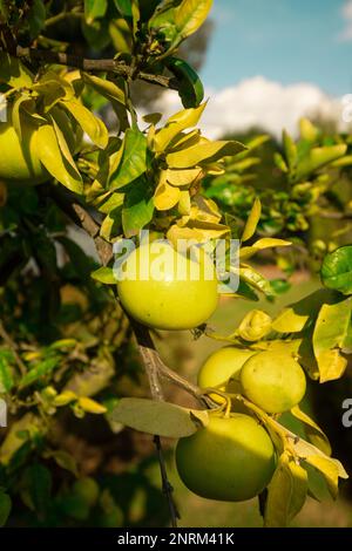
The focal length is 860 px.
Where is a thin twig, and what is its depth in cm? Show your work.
Location: (167, 483)
Edge pixels: (155, 436), (176, 526)
Span in the image = √((176 − 155)² + (526 − 436)²) = 92 px
Actual span ≈ 9.5 cm
Distance = focal length × actual span ÷ span in the image = 860 × 9.5 ÷ 92 = 88.8 cm
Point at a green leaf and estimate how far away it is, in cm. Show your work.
Location: (158, 417)
Edge pixels: (113, 410), (207, 423)
Span in the image = √((207 − 113)² + (423 − 410)²) = 95 px
Actual span ≈ 9.4 cm
Distance = focal length × actual span ÷ span in the image = 860 × 9.4 ÷ 95 = 85.1 cm
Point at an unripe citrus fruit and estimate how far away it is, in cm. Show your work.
Location: (168, 287)
Edge pixels: (120, 274), (216, 303)
Span in the image = √((216 − 120)² + (303 − 274)²) = 100 px
Actual span ≈ 10.5 cm
Distance = focal length × actual span ÷ span in the image = 860 × 10.5 ÷ 100 = 90.3 cm
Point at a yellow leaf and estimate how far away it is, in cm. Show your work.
Location: (203, 154)
Edge pixels: (167, 162), (242, 144)
Span in the image = √((242 − 167)² + (162 − 144)²) = 77 px
Actual span ≈ 8.1 cm
Distance = focal length × actual span ÷ span in the image = 860 × 8.1 ÷ 77 = 90.5 cm
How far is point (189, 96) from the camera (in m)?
0.982
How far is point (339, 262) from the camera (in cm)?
94.1
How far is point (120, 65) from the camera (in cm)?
97.5
